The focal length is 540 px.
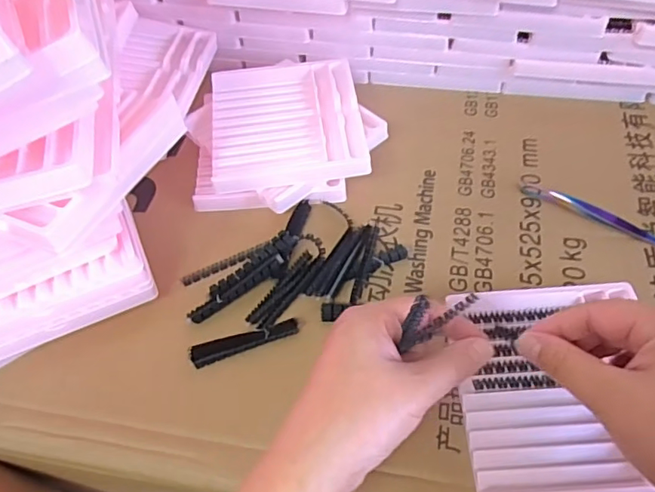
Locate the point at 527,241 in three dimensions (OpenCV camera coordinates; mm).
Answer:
(161, -3, 437)

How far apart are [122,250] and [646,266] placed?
0.387 meters

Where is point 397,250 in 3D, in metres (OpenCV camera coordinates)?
(0.056, 0.003, 0.432)

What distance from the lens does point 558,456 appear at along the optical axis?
32.6 centimetres

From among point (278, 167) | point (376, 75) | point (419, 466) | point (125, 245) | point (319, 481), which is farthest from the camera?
point (376, 75)

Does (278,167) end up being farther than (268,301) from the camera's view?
Yes

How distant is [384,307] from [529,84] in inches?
13.22

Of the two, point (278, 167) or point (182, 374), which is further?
point (278, 167)

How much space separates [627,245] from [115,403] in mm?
397

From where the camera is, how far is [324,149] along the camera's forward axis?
46.2 cm

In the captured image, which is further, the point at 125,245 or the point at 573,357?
the point at 125,245

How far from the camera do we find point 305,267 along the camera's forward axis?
1.405ft

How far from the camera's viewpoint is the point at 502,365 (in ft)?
1.206

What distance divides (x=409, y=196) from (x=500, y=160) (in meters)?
0.094

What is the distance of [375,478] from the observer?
0.334m

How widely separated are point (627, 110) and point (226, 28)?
402mm

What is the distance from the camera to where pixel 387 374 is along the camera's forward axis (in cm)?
28.0

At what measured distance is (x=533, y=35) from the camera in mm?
501

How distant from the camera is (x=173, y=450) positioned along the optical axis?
34.5cm

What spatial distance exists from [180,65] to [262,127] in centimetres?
10.8

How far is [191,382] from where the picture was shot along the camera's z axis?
0.377m

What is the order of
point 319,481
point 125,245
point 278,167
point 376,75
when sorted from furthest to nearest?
point 376,75
point 278,167
point 125,245
point 319,481

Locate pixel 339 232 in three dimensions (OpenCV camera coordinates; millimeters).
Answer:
(10, -11, 440)
